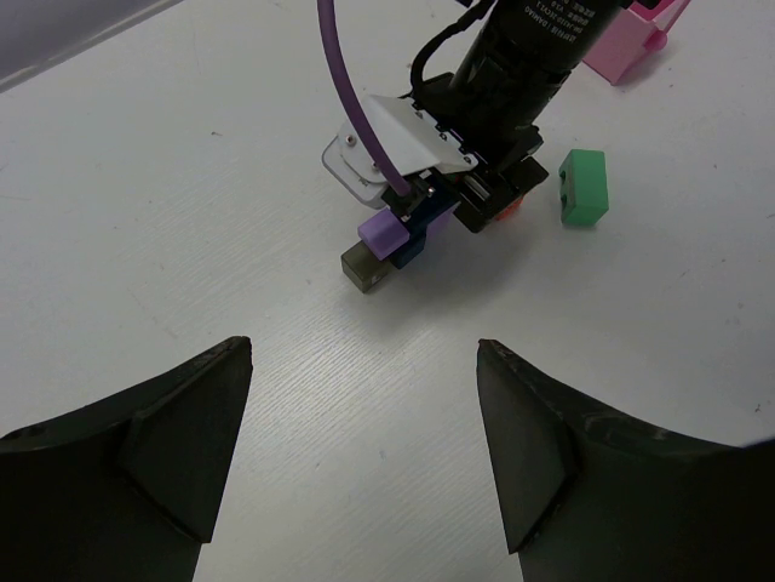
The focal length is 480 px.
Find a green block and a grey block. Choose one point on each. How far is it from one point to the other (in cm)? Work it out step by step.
Green block: pixel (583, 186), depth ~ 40.6 cm
Grey block: pixel (368, 269), depth ~ 37.8 cm
Offset in the image plane ~ 19.7 cm
Depth offset = 40.6 - 37.8 = 2.8 cm
Total distance = sqrt(offset in the image plane**2 + depth offset**2) = sqrt(19.7**2 + 2.8**2) = 19.9 cm
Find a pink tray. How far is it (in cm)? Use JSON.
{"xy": [624, 44], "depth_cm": 44.3}
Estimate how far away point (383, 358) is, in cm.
38.4
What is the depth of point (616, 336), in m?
0.394
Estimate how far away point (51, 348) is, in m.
0.380
